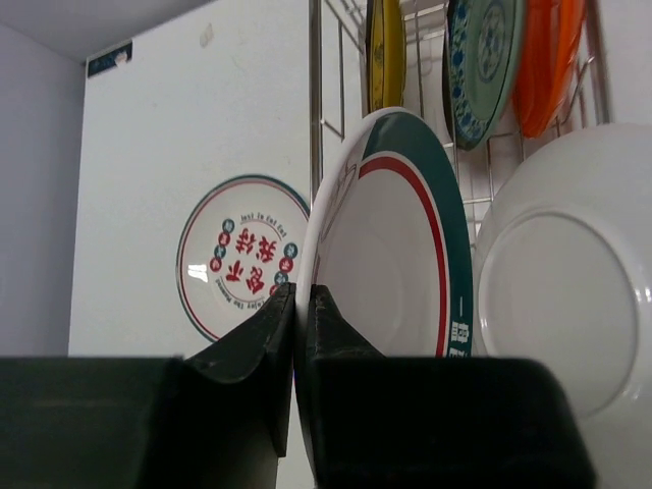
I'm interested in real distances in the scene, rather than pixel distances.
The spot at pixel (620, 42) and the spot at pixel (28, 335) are 80.6cm apart.
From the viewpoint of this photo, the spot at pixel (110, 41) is 64.6cm away.
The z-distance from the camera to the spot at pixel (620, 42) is 32.9cm.
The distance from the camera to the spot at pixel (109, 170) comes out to 61.2cm.
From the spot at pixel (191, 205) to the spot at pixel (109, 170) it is 18.9cm.
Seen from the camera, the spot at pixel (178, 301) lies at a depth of 51.4cm.
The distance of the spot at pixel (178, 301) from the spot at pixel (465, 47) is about 42.4cm.
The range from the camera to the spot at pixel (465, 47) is 33.0cm.
